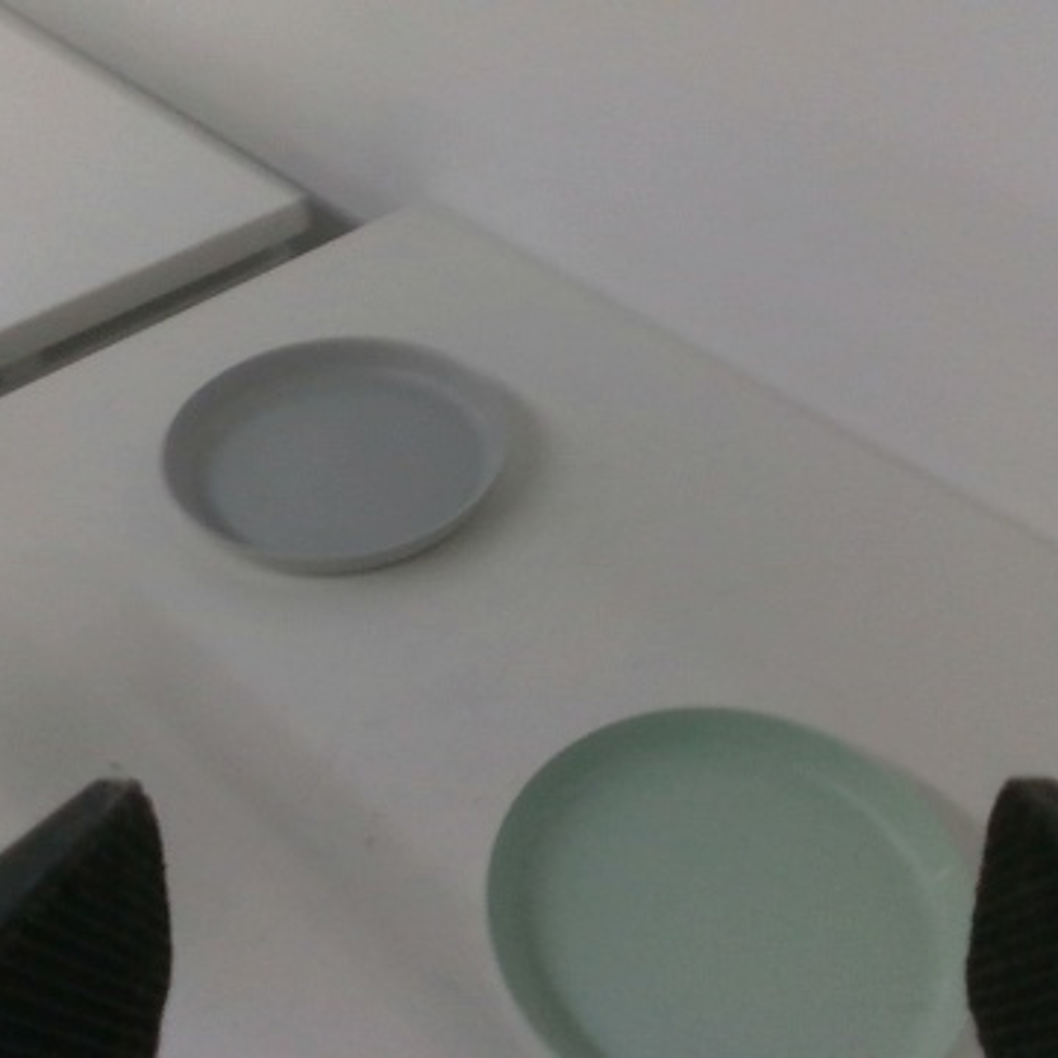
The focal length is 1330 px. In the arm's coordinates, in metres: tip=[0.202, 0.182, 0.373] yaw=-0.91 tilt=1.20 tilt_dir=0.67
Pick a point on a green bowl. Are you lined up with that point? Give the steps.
Green bowl: at (745, 880)
Going straight down, the gripper lands: below the image
Offset right in the image ≈ 0.084 m
Offset up in the image ≈ 0.239 m
Image right, in the arm's axes = (cos(yaw), sin(yaw)) = (cos(-0.91), sin(-0.91)) = (0.614, -0.790)
Image up, in the arm's axes = (-sin(yaw), cos(yaw)) = (0.790, 0.614)
Move = offset right × image right + offset up × image up = 0.084 × (0.614, -0.790) + 0.239 × (0.790, 0.614) = (0.240, 0.080) m
New position = tip + move = (0.202, 0.182) + (0.240, 0.080) = (0.442, 0.262) m
Distance to move = √(0.240² + 0.080²) = 0.253 m
Lined up (within 0.02 m)? 0.253 ≥ 0.02, so no
